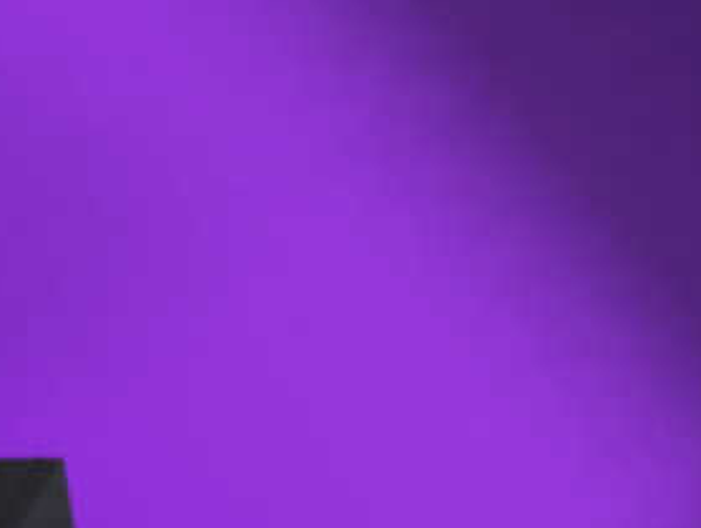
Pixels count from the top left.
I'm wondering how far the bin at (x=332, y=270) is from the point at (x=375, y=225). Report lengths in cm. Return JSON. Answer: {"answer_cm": 1.1}
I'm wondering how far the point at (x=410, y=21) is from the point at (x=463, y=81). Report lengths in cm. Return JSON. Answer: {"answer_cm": 1.3}
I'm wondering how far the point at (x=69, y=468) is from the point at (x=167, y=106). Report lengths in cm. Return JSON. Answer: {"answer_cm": 7.1}
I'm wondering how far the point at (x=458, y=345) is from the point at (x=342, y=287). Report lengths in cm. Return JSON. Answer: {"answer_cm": 2.3}
